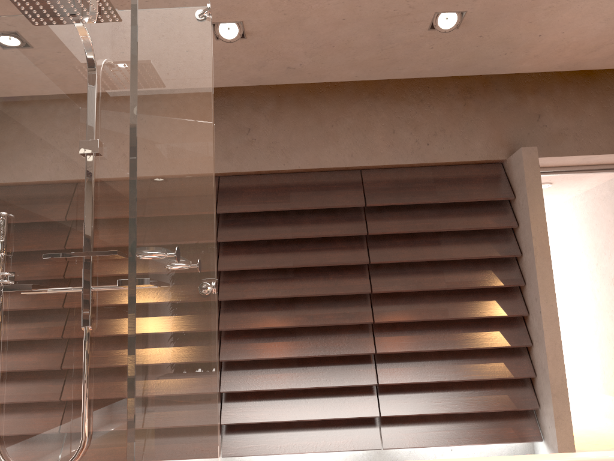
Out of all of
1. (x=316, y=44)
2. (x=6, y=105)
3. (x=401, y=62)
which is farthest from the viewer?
(x=401, y=62)

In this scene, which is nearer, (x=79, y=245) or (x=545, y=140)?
(x=79, y=245)

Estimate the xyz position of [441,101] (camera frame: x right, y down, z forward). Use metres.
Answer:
(0.93, -0.89, 3.68)

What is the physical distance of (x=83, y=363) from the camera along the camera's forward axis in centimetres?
181

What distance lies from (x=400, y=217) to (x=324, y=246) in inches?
21.3

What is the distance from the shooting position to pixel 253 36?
9.37 feet

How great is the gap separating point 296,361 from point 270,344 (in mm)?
203

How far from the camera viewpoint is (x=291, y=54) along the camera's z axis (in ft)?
10.1

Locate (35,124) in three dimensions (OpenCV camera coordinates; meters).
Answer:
(-1.01, -0.40, 1.98)

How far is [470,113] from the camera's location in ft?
12.0

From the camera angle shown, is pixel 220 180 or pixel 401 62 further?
pixel 220 180

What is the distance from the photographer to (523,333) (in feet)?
11.1

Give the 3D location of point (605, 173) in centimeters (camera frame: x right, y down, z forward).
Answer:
(218, -42, 389)

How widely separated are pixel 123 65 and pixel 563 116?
2964 mm

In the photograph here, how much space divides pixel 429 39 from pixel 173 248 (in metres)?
2.25

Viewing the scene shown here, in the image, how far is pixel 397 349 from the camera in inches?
131

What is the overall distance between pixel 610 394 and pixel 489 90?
224cm

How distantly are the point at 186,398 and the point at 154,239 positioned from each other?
457mm

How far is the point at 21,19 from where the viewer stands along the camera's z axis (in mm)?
2058

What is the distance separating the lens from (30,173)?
1.95m

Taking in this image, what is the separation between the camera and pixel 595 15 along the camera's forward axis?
2.81m

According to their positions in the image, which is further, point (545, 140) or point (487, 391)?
point (545, 140)

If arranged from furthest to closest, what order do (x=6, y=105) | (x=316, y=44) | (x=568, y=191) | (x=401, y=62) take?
(x=568, y=191)
(x=401, y=62)
(x=316, y=44)
(x=6, y=105)
